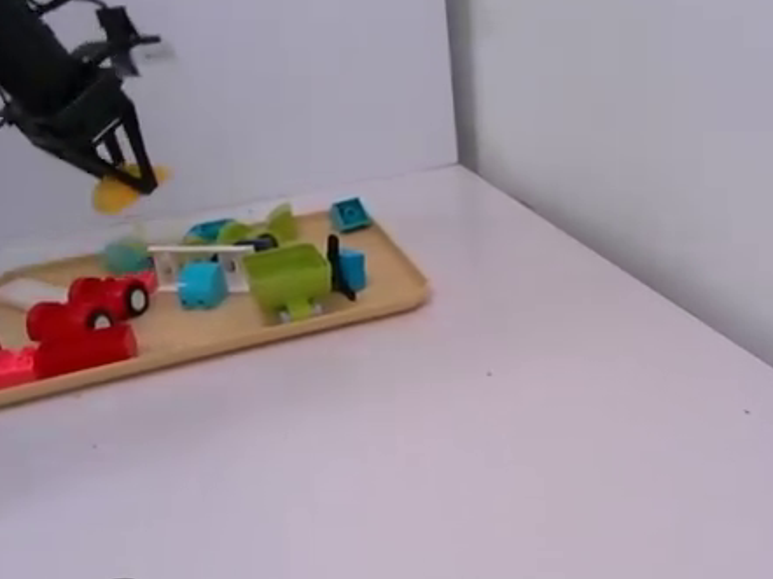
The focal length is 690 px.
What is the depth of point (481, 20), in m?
0.83
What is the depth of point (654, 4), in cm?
54.1
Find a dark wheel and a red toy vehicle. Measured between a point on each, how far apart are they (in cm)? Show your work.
Dark wheel: pixel (135, 294), depth ≈ 59.4 cm
Red toy vehicle: pixel (100, 301), depth ≈ 56.4 cm
Offset in the image plane ≈ 1.7 cm
Depth offset = 59.4 - 56.4 = 3.0 cm
Distance = sqrt(offset in the image plane^2 + depth offset^2) = sqrt(1.7^2 + 3.0^2) = 3.4 cm
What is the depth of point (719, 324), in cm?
56.1
